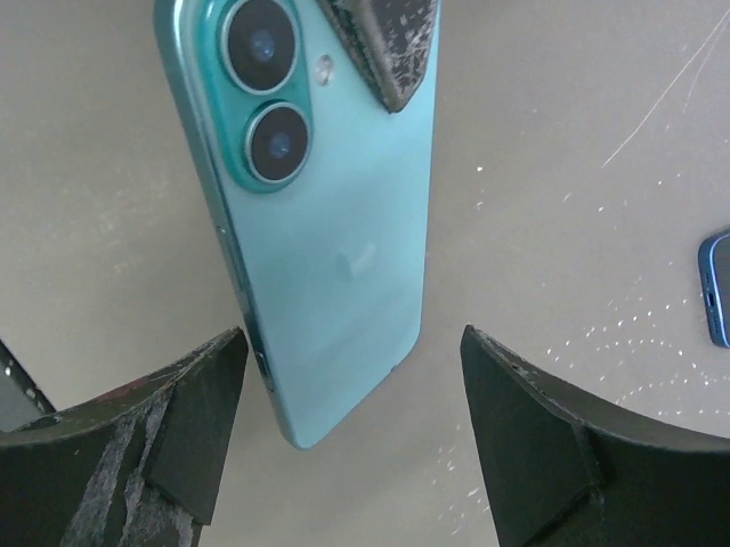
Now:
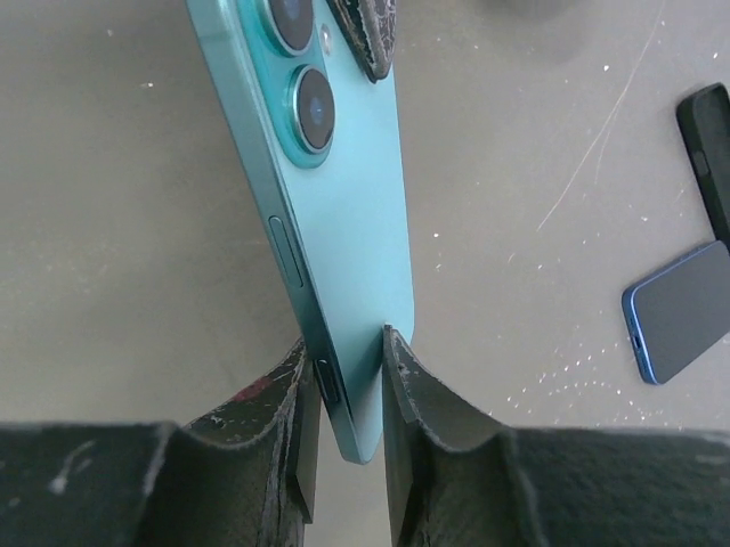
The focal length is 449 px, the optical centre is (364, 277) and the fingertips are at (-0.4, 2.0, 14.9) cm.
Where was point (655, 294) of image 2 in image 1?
out of view
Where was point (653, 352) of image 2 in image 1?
[726, 313]
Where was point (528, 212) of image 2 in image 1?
[594, 145]
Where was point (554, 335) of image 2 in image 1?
[610, 286]
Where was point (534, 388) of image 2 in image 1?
[579, 341]
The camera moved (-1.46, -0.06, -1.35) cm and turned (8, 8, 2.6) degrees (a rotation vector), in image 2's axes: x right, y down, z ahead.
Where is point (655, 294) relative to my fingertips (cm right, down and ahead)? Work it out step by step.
Match in image 1: out of view, so can't triangulate
Estimated depth: about 31.2 cm
Right of the camera: about 20.5 cm
Down from the camera: about 1.2 cm
From the fingertips = (right, down, depth) - fingertips = (20.5, 1.2, 31.2) - (-0.4, 2.0, 14.9) = (20.9, -0.8, 16.3) cm
Between the fingers? no
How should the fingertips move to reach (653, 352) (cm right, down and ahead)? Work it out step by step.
Match in image 1: (726, 313)
Lens distortion: too large to triangulate
Estimated depth: about 30.3 cm
Right of the camera: about 19.7 cm
Down from the camera: about 5.2 cm
From the fingertips = (right, down, depth) - fingertips = (19.7, 5.2, 30.3) - (-0.4, 2.0, 14.9) = (20.1, 3.2, 15.4) cm
Between the fingers? no
